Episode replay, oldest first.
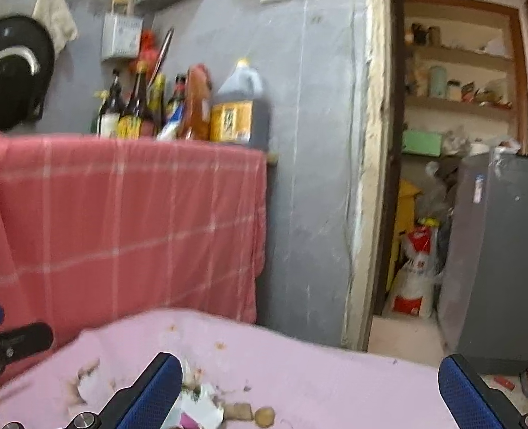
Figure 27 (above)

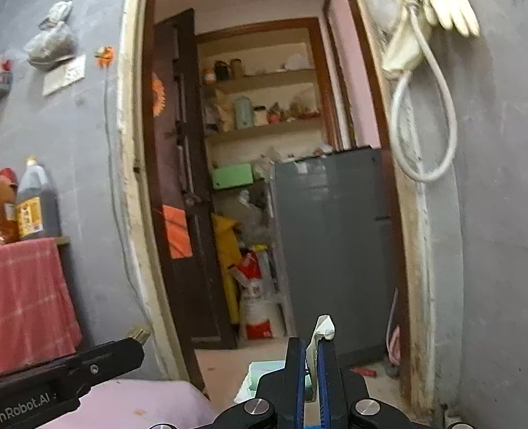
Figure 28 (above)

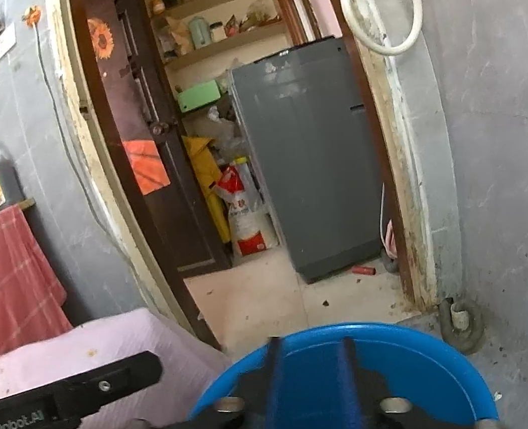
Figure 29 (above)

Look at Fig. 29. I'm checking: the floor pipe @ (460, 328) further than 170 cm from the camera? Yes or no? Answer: No
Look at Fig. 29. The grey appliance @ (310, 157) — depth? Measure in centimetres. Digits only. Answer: 104.4
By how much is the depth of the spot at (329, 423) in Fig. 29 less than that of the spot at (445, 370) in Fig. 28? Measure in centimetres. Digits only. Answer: 37.4
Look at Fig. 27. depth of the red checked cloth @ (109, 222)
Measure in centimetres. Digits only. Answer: 35.6
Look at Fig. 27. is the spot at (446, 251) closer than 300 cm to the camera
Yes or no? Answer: Yes
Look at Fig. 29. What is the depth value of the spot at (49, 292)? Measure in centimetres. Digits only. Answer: 63.8
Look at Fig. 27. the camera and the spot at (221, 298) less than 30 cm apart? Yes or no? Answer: No
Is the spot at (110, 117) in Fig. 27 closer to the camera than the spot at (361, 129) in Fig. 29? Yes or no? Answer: Yes
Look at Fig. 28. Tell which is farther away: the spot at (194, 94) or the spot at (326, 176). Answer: spot at (194, 94)
